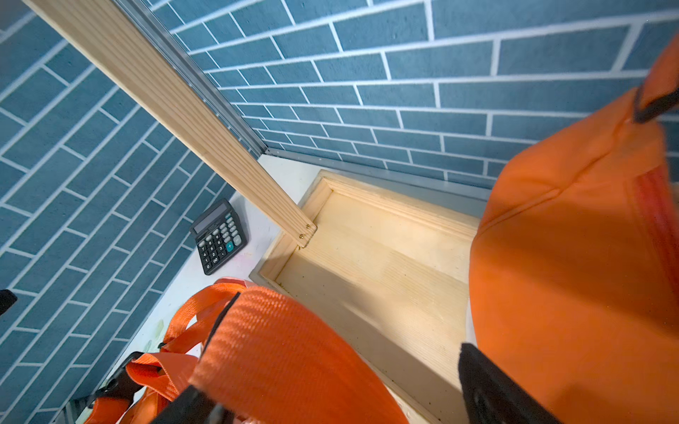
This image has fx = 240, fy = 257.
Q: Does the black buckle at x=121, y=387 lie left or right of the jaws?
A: left
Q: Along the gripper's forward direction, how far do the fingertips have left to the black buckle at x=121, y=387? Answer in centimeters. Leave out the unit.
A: 10.6
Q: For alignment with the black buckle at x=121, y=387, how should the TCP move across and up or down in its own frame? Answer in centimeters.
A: 26.6 to the left; 20.6 down
